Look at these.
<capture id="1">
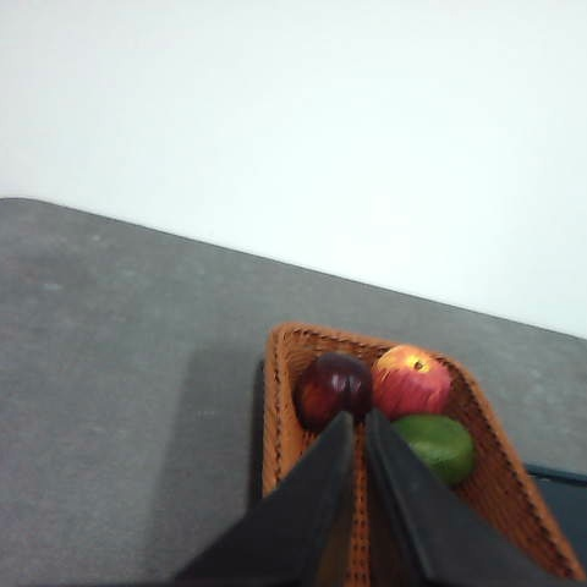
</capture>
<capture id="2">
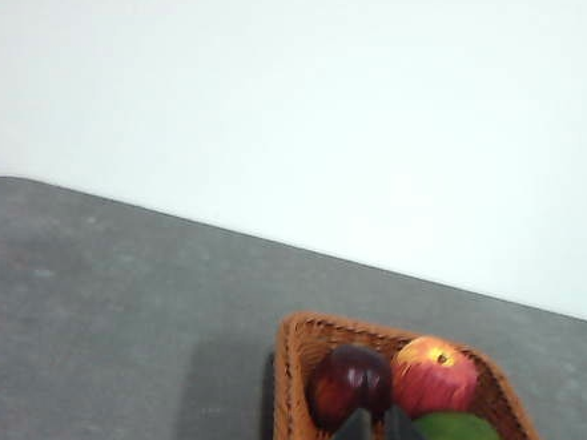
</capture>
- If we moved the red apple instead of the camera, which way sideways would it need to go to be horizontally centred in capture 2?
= left
